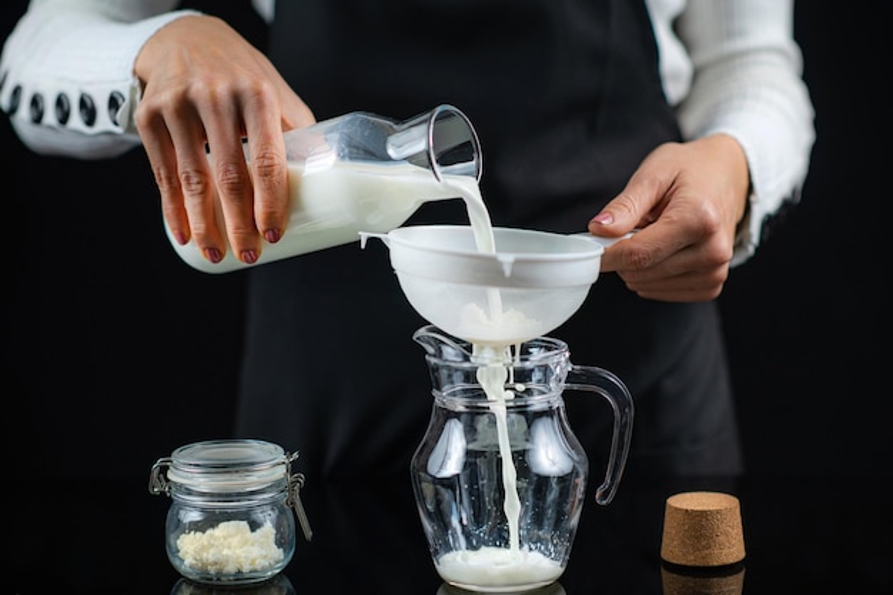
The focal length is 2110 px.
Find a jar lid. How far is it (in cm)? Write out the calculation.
Location: (228, 465)
Edges: (169, 468), (290, 461)
Size in pixels = sqrt((290 - 169)^2 + (468 - 461)^2) = 121 px
Physical size ≈ 7.5 cm
Distance = focal length * physical size / size in pixels = 2110 * 7.5 / 121 = 130.8 cm
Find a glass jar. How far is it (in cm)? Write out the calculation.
Location: (230, 510)
Edges: (183, 447), (277, 572)
Size in pixels = sqrt((277 - 183)^2 + (572 - 447)^2) = 156 px
Physical size ≈ 9.8 cm
Distance = focal length * physical size / size in pixels = 2110 * 9.8 / 156 = 132.6 cm
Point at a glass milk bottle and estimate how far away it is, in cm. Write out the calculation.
Location: (360, 180)
Edges: (183, 257), (471, 129)
Size in pixels = sqrt((471 - 183)^2 + (257 - 129)^2) = 315 px
Physical size ≈ 19.8 cm
Distance = focal length * physical size / size in pixels = 2110 * 19.8 / 315 = 132.6 cm
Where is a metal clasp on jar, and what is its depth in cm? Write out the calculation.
Location: (297, 495)
Edges: (287, 453), (307, 540)
Size in pixels = sqrt((307 - 287)^2 + (540 - 453)^2) = 89 px
Physical size ≈ 5.7 cm
Distance = focal length * physical size / size in pixels = 2110 * 5.7 / 89 = 135.1 cm
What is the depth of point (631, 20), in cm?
167.7
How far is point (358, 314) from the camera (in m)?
1.638
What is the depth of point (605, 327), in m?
1.660
